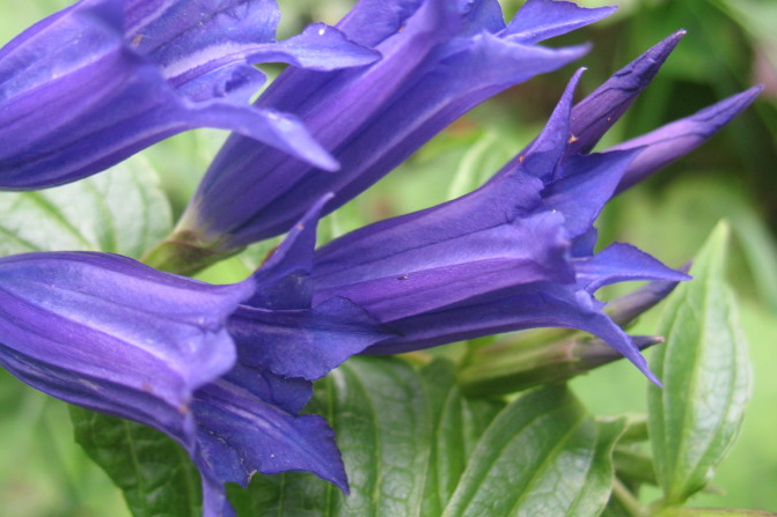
Q: How long is the green leaf at x=699, y=376 physically in cm? Roughly is fine.
A: The overall length of the green leaf at x=699, y=376 works out to 3 cm.
Q: closer one? the flower corolla tube at x=394, y=89 / the green leaf at x=699, y=376
A: Weighing the flower corolla tube at x=394, y=89 against the green leaf at x=699, y=376 for camera distance, the nearer is the flower corolla tube.
Q: gripper aperture needed for the green leaf at x=699, y=376 in cm? Roughly is fine.
A: Side to side, the width of the green leaf at x=699, y=376 is about 1 cm.
